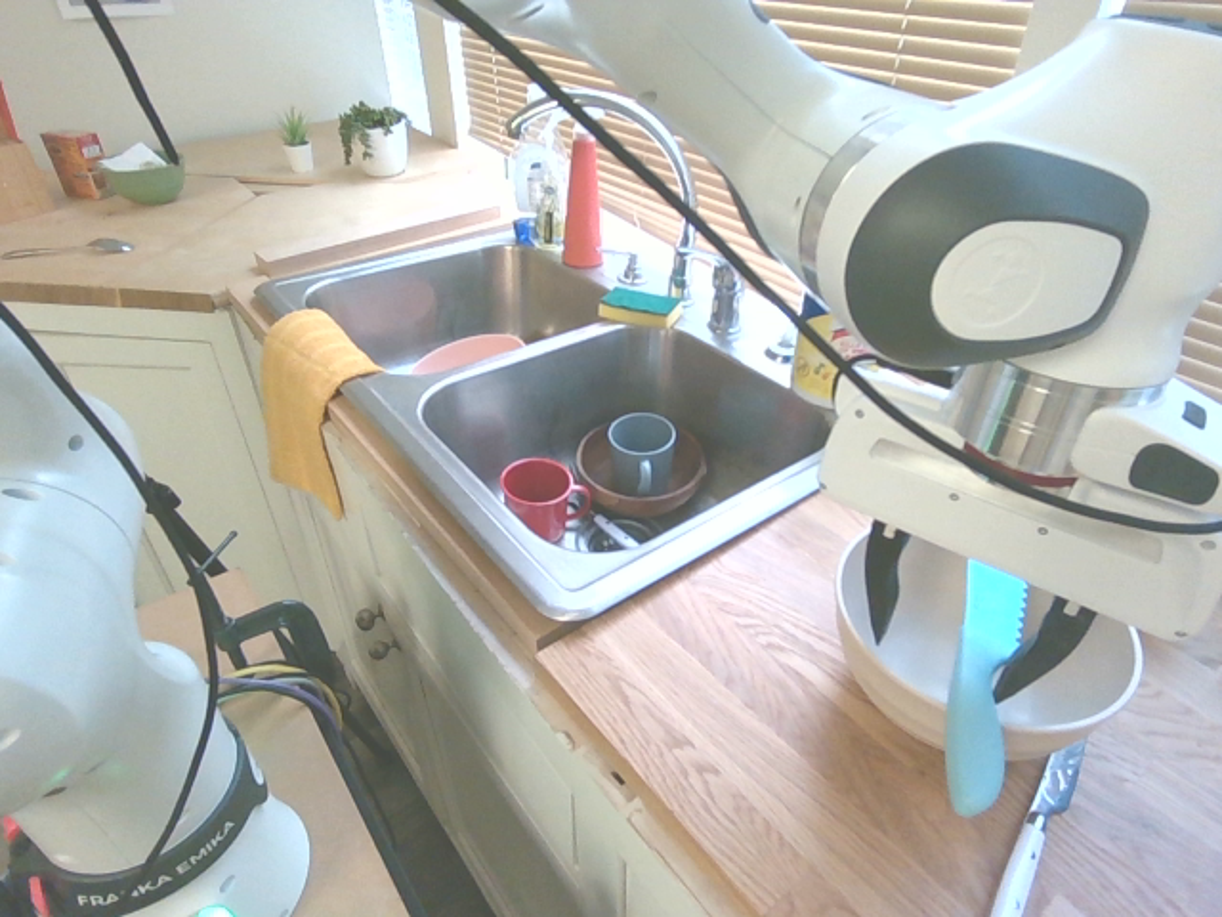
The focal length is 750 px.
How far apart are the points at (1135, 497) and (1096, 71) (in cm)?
17.9
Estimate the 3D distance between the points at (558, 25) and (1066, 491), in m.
0.303
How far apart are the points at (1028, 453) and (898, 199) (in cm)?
14.7
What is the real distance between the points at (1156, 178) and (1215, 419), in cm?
12.8
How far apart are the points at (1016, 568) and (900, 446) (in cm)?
8.5
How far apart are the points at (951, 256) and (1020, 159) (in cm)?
3.7
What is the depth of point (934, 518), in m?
0.409
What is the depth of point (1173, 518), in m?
0.328
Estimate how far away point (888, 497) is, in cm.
42.2
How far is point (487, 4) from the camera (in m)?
0.233
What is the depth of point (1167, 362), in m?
0.311
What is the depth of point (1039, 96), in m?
0.264
